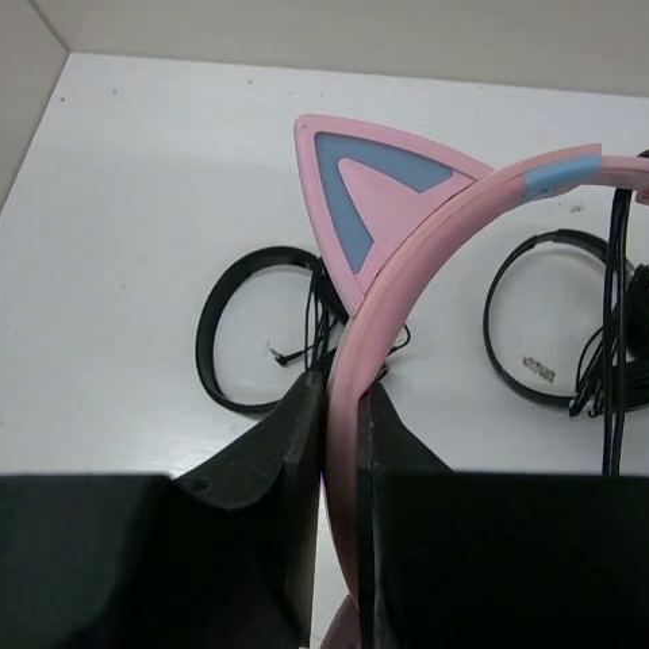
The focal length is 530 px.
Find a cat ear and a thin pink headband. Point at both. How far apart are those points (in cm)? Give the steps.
Cat ear: at (373, 181), depth ≈ 13.4 cm
Thin pink headband: at (386, 230), depth ≈ 13.2 cm
Gap across the image ≈ 1.3 cm
Depth gap = 13.4 − 13.2 = 0.2 cm
Distance = √(gap across the image² + depth gap²) = √(1.3² + 0.2²) = 1.3 cm
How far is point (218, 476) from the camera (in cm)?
7.9
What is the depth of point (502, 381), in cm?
45.4
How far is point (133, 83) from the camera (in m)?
0.58
